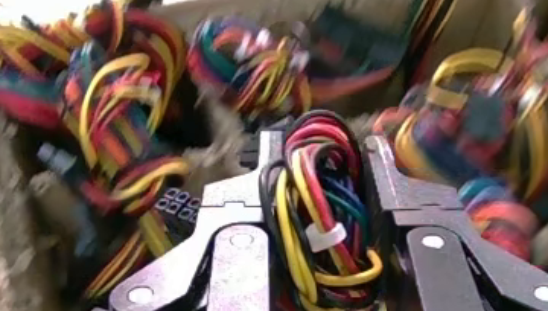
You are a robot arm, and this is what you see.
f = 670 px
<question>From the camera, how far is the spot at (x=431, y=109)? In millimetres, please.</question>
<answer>303 millimetres.</answer>
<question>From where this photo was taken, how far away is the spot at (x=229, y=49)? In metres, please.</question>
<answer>0.311 metres.</answer>
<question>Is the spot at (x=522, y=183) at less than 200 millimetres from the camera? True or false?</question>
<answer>False.</answer>
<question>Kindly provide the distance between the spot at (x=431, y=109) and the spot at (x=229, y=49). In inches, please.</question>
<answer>3.8 inches.</answer>
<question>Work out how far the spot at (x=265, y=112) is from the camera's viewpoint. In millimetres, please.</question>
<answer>325 millimetres.</answer>
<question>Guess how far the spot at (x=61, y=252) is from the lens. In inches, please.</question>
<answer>12.2 inches.</answer>
